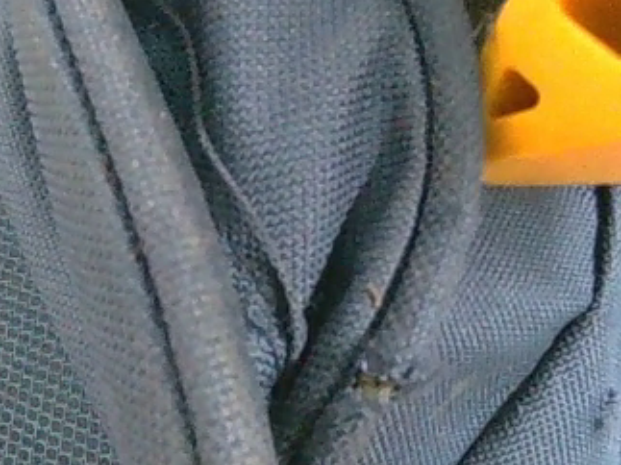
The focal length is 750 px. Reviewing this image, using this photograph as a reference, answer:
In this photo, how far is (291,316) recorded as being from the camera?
0.069 meters

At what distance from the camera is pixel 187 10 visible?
0.246 feet

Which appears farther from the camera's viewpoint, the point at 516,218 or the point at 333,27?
the point at 516,218

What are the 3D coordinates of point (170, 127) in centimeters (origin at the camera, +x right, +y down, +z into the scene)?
(-1.2, -0.9, 6.2)

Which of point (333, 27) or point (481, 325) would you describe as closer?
point (333, 27)

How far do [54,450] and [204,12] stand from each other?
71mm

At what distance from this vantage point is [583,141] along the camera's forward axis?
0.068 meters

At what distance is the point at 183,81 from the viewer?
7.3cm

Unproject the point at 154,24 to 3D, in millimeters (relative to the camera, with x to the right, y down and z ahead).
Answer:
(-16, -21, 76)

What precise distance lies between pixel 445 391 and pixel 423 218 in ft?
0.116

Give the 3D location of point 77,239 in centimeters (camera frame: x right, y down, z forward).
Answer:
(-2.0, 0.1, 6.3)

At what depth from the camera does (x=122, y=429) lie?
2.38 inches

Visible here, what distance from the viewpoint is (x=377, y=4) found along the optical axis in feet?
0.246

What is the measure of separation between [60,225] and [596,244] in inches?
2.95

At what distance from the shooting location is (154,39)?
0.248 feet

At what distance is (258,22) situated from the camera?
0.239 ft

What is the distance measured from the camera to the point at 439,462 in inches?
4.09

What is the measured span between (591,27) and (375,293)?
2.9 cm

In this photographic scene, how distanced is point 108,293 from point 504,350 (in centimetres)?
5.9

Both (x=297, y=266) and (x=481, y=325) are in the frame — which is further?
(x=481, y=325)
